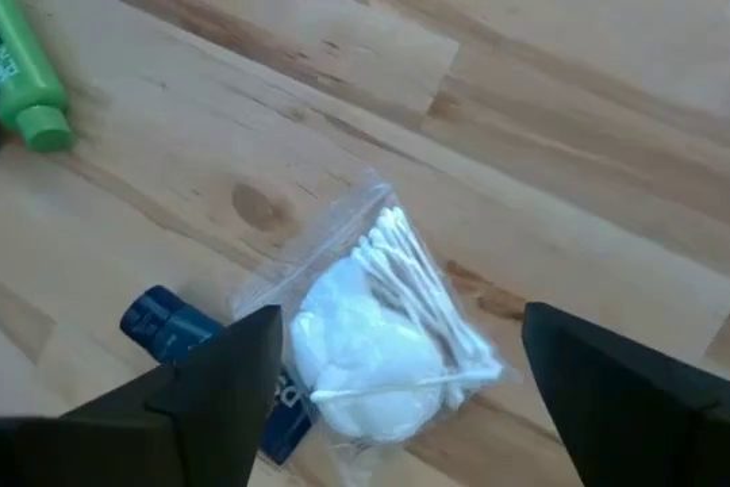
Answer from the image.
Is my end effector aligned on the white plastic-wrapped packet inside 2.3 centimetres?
no
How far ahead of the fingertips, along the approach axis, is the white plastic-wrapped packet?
5.2 centimetres
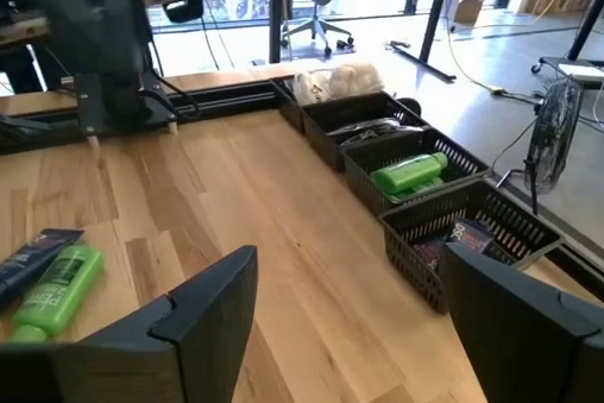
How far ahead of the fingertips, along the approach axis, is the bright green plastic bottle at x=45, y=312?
15.5 centimetres
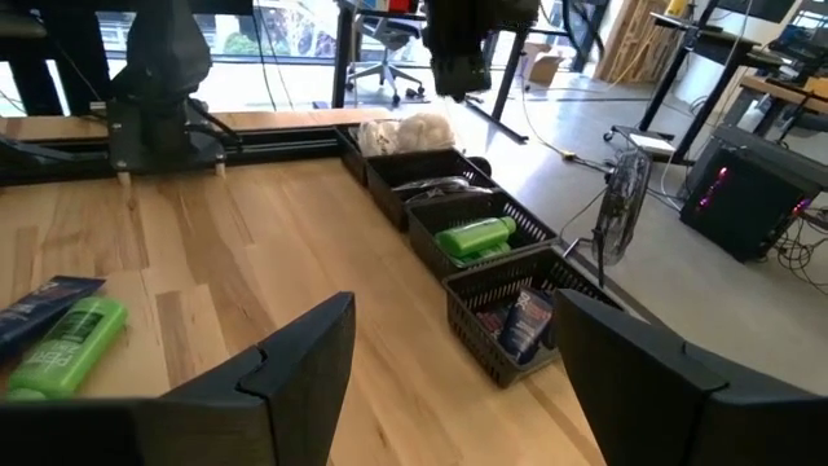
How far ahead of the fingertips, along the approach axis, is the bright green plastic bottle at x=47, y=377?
13.1 centimetres
